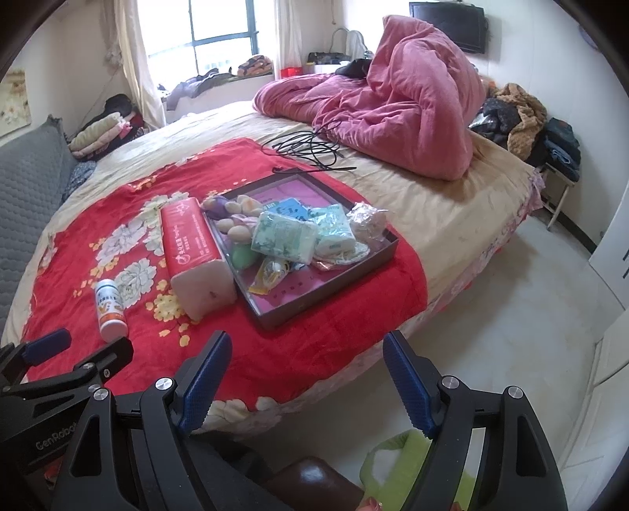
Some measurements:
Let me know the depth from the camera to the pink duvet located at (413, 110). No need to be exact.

44 cm

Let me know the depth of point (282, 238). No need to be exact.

29 cm

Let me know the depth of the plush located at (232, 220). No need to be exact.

32 cm

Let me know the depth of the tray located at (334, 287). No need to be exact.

31 cm

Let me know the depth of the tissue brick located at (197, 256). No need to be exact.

27 cm

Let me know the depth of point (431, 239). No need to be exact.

39 cm

